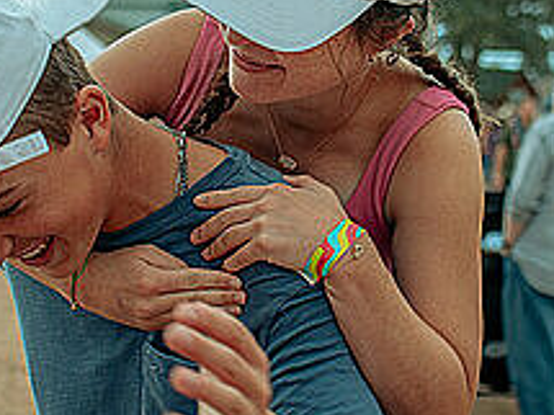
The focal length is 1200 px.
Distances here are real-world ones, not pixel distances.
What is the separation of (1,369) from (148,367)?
7.59 m

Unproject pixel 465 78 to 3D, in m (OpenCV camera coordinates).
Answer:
(0.34, -0.24, 2.19)

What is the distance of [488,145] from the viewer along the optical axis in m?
17.4

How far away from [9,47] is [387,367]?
2.03 feet

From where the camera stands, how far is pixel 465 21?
47067mm

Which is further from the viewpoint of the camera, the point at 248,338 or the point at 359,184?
the point at 359,184

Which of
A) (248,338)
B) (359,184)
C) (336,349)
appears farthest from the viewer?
(359,184)

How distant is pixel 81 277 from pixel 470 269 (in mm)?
568

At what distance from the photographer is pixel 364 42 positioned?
5.82 ft

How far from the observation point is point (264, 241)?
58.9 inches

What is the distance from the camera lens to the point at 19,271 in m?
1.73

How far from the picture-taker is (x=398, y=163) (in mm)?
1844

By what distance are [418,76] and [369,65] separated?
0.52ft

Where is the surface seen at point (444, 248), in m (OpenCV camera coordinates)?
(0.24, 0.06, 1.74)

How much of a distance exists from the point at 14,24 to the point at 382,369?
63 centimetres

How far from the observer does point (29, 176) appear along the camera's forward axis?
1485 millimetres

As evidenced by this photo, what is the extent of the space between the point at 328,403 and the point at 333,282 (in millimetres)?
174

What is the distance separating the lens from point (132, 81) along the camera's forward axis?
2.05 m

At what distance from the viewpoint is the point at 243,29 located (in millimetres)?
1623

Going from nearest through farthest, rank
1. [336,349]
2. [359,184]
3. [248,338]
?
[248,338] → [336,349] → [359,184]

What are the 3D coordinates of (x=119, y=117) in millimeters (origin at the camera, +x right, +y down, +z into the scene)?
(-216, -124, 1640)

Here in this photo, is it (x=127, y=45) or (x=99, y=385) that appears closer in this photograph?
(x=99, y=385)

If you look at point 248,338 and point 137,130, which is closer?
point 248,338
